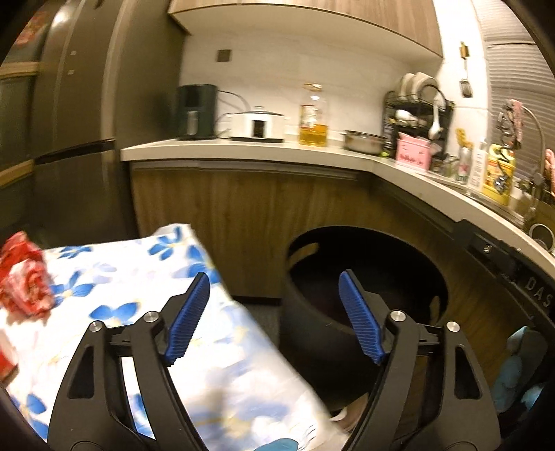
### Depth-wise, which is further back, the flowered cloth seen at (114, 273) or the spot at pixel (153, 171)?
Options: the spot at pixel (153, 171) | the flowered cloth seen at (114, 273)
the spot at pixel (153, 171)

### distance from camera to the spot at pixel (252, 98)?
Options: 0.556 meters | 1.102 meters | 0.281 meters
1.102 meters

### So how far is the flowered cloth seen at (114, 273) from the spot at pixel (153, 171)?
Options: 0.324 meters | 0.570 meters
0.570 meters

